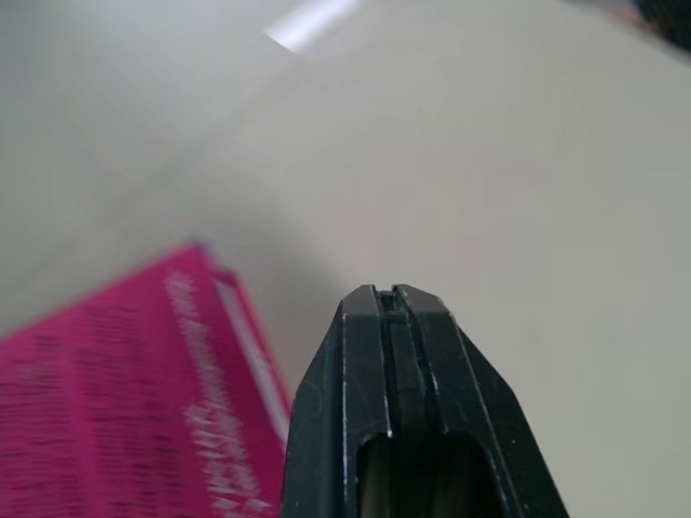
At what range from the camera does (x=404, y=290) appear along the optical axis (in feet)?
0.28

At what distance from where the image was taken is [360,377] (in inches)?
2.46

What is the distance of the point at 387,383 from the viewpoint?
0.06 metres

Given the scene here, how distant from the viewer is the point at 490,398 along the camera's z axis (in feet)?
0.20

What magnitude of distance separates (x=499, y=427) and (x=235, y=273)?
126 millimetres

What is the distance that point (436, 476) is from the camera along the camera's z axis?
5.9 cm

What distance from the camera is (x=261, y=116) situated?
8.21 inches

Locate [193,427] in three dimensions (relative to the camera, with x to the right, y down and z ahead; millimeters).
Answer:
(-47, 54, 134)

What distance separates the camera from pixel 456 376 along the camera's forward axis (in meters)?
0.06

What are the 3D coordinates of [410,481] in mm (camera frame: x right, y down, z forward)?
(10, 32, 60)

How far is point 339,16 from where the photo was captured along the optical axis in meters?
0.23

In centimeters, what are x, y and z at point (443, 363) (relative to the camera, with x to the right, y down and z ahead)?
(1.6, 1.6, 6.4)

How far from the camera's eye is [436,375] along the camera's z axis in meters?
0.06

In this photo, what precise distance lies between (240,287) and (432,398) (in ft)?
0.37

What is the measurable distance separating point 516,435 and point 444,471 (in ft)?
0.04

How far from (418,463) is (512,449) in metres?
0.01

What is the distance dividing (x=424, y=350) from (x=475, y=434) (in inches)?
0.57
